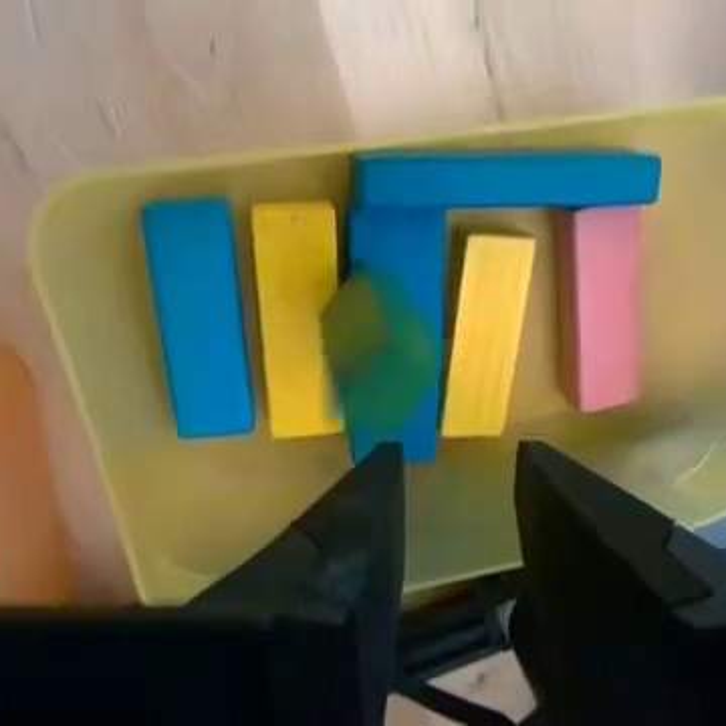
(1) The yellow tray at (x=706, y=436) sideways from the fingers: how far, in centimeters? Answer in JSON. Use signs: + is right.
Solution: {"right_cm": 9.1}
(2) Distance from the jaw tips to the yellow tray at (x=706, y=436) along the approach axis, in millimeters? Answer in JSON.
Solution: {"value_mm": 98}
